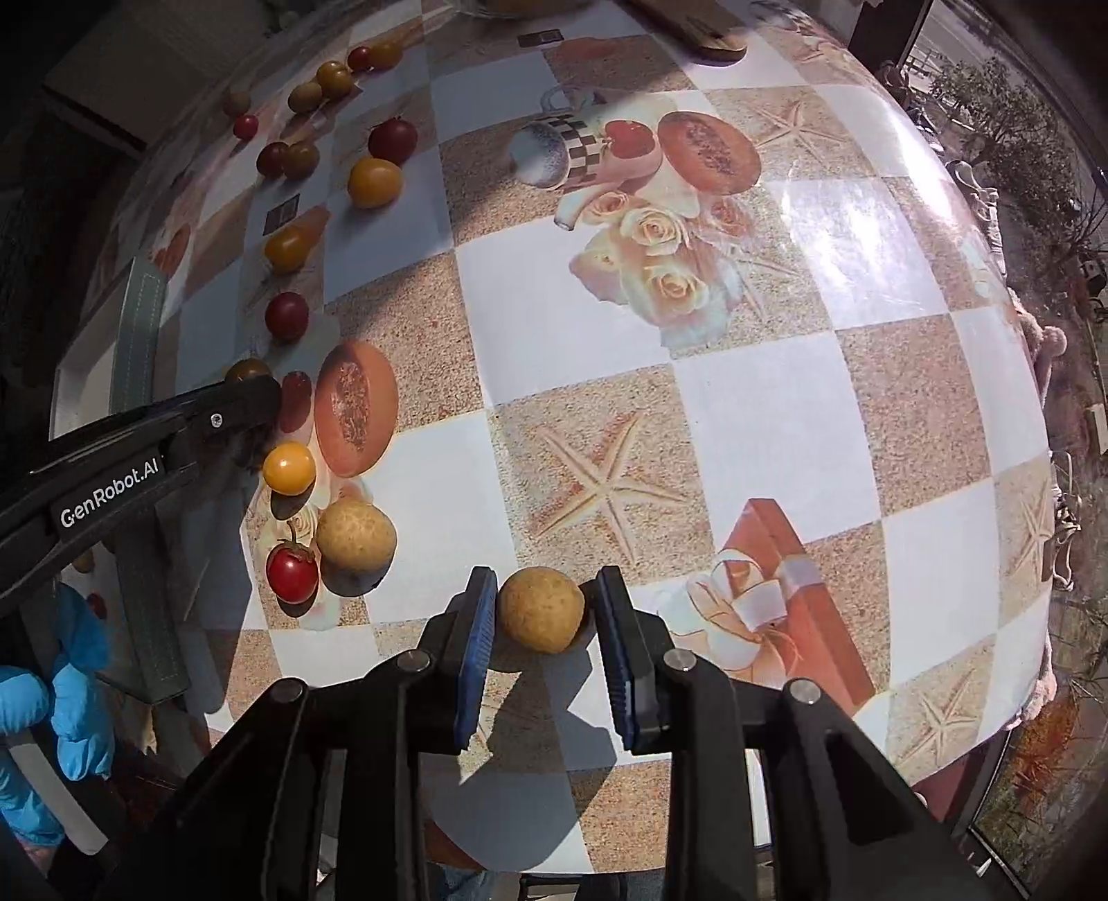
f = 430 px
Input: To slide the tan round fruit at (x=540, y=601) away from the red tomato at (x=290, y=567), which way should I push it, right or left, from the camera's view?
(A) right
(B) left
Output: A
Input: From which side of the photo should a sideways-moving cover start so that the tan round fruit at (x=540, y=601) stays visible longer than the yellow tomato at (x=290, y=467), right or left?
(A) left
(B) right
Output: A
